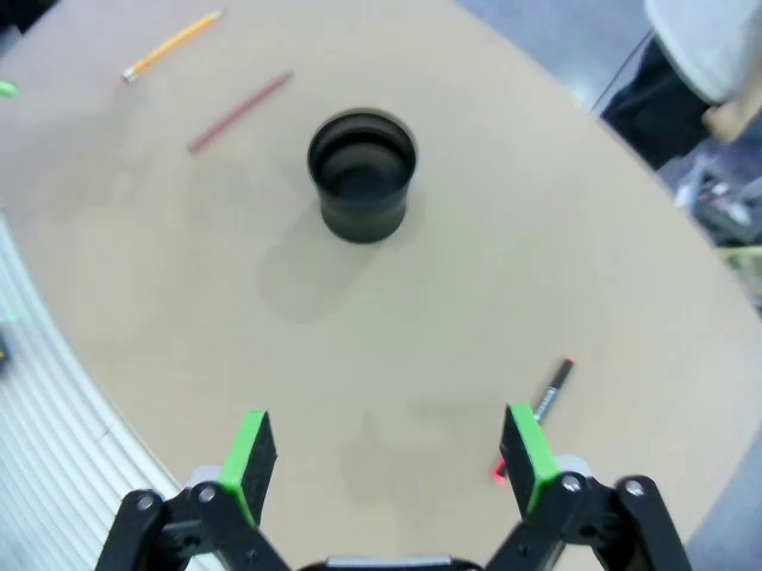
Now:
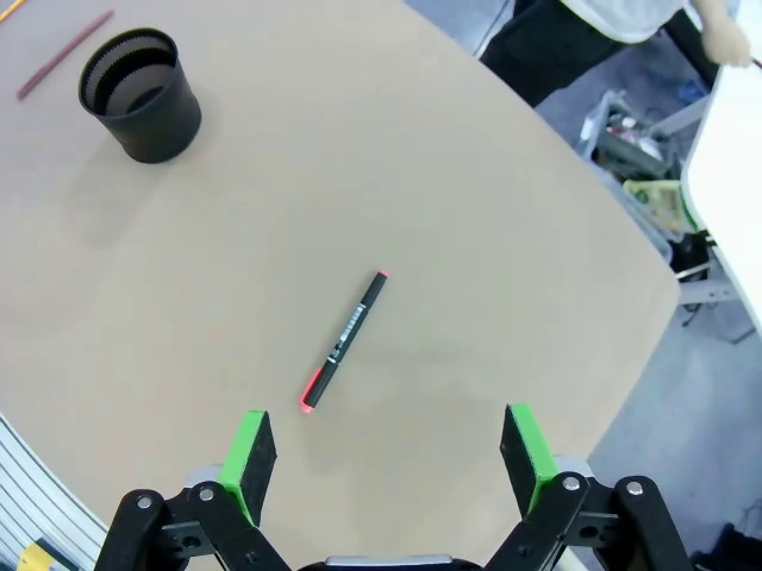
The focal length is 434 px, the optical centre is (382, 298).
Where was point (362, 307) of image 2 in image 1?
[553, 390]
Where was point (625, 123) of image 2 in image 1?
[717, 189]
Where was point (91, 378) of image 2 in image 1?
[284, 445]
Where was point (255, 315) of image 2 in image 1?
[459, 394]
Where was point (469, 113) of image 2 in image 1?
[635, 212]
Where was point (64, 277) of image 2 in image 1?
[259, 344]
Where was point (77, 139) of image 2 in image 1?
[270, 205]
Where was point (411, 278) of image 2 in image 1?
[590, 364]
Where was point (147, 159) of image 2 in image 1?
[354, 237]
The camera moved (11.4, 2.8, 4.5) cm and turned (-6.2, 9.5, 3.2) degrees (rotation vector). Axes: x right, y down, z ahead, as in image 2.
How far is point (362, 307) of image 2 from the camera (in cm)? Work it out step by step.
In image 1: (553, 390)
Lens distortion: too large to triangulate
Estimated depth ≈ 35.9 cm
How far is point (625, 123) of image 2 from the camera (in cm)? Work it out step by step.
In image 1: (717, 189)
Lens distortion: too large to triangulate
Estimated depth ≈ 126.6 cm
